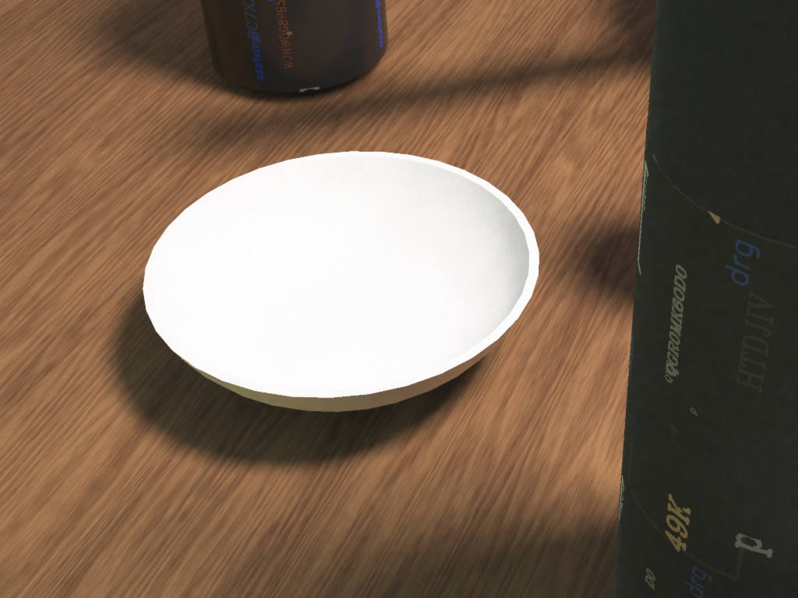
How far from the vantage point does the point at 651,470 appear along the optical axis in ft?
0.920

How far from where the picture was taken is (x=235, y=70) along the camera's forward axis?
21.78 inches

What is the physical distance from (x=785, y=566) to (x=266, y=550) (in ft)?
0.508

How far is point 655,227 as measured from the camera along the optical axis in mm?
247

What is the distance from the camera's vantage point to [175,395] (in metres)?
0.419

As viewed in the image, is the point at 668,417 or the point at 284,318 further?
the point at 284,318

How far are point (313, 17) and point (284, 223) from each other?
0.111 meters

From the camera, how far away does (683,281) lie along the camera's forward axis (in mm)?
242

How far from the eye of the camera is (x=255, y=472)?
391 mm

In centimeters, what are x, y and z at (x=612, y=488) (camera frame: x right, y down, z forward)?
(6.2, 5.5, 37.8)

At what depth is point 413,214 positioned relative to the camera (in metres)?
0.461

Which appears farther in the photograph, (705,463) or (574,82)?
(574,82)

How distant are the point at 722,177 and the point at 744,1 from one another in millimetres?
32

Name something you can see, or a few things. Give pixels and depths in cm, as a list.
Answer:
- bowl (341, 279): 45.3 cm

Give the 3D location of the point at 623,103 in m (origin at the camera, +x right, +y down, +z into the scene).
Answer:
(0.093, -0.081, 0.539)

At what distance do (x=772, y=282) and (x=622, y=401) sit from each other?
0.183 metres

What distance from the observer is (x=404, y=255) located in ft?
1.503

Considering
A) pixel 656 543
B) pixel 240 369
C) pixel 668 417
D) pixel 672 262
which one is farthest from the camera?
pixel 240 369
